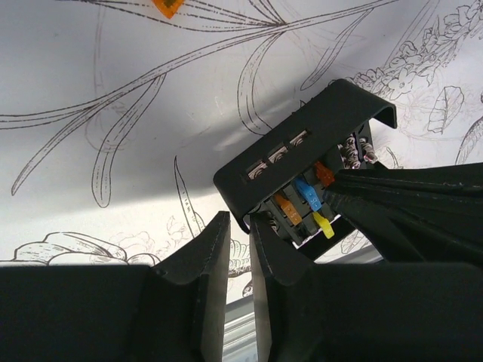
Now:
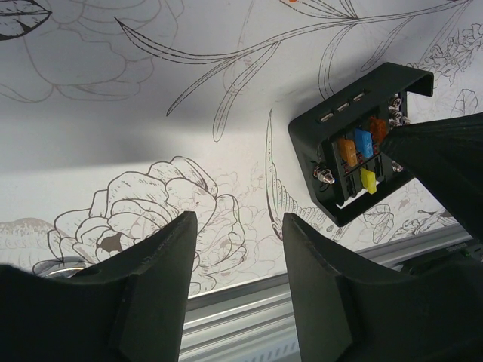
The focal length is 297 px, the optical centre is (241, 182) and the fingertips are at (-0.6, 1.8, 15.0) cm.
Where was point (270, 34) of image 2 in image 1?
[146, 66]
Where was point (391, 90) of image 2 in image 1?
[339, 134]
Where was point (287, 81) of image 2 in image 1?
[191, 122]
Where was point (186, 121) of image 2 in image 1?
[48, 195]
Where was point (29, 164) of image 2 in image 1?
out of view
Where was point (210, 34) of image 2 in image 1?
[38, 83]
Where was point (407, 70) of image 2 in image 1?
[361, 98]
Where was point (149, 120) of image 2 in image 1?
out of view
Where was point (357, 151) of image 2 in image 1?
[303, 202]
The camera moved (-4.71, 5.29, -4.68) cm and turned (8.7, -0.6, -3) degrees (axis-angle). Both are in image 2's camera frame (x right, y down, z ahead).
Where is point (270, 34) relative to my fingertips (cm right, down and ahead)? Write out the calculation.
Same point in image 1: (146, 66)
Lens distortion: small
Without the rotation = (146, 66) rotated by (-8.7, 0.6, 3) degrees = (158, 111)
Shift in x = 158 - 270 = -112 px
Pixels from centre = 158 - 241 = -83 px
Depth = (focal length * move right - pixels from centre * move ahead) / shift = (297 * (-4.71) - (-83) * (-4.68)) / (-112) = (-1398.87 - 388.44) / (-112) = -1787.31 / (-112) = 16.0 cm
Right of the camera = (x - centre x) * depth / focal length = (270 - 241) * 16.0 / 297 = 1.6 cm
Down from the camera = (y - centre y) * depth / focal length = (34 - 182) * 16.0 / 297 = -8.0 cm
From the fingertips = (right, down, depth) - fingertips = (1.6, -8.0, 16.0) - (-0.6, 1.8, 15.0) = (2.2, -9.8, 1.0) cm
Between the fingers? no
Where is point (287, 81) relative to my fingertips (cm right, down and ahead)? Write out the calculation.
Same point in image 1: (191, 122)
Lens distortion: small
Without the rotation = (191, 122) rotated by (-8.7, 0.6, 3) degrees = (197, 166)
Shift in x = 197 - 287 = -90 px
Pixels from centre = 197 - 241 = -44 px
Depth = (focal length * move right - pixels from centre * move ahead) / shift = (297 * (-4.71) - (-44) * (-4.68)) / (-90) = (-1398.87 - 205.92) / (-90) = -1604.79 / (-90) = 17.8 cm
Right of the camera = (x - centre x) * depth / focal length = (287 - 241) * 17.8 / 297 = 2.8 cm
Down from the camera = (y - centre y) * depth / focal length = (81 - 182) * 17.8 / 297 = -6.1 cm
From the fingertips = (right, down, depth) - fingertips = (2.8, -6.1, 17.8) - (-0.6, 1.8, 15.0) = (3.4, -7.9, 2.8) cm
Between the fingers? no
